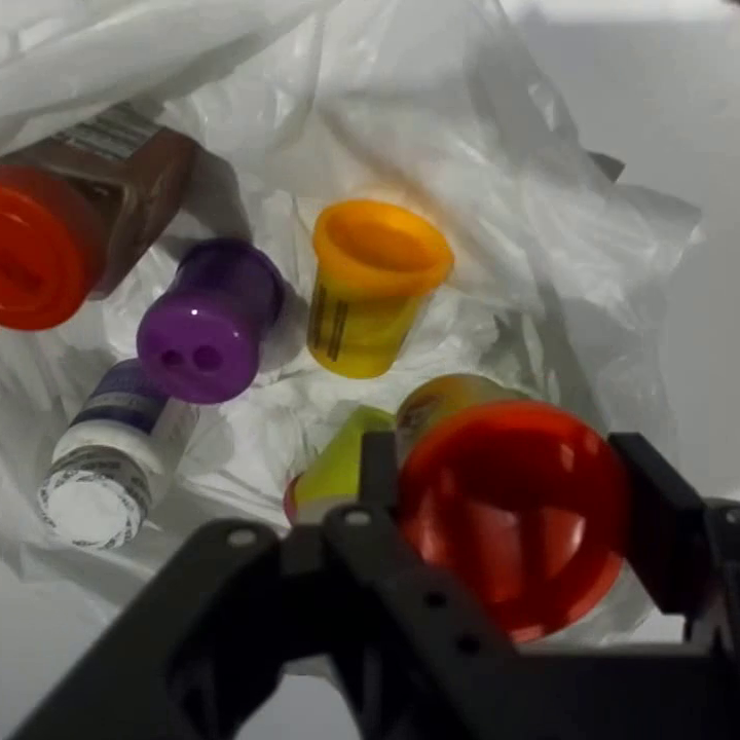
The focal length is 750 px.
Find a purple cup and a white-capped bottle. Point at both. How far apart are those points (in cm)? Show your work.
Purple cup: pixel (205, 344), depth ~ 27.0 cm
White-capped bottle: pixel (102, 483), depth ~ 27.6 cm
Gap in the image plane ~ 6.4 cm
Depth gap = 27.6 - 27.0 = 0.6 cm
Straight-line distance = sqrt(gap in the image plane**2 + depth gap**2) = sqrt(6.4**2 + 0.6**2) = 6.4 cm
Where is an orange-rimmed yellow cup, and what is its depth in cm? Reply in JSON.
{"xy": [364, 309], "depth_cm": 26.8}
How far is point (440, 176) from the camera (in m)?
0.26
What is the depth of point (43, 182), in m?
0.20
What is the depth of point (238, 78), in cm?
24.6
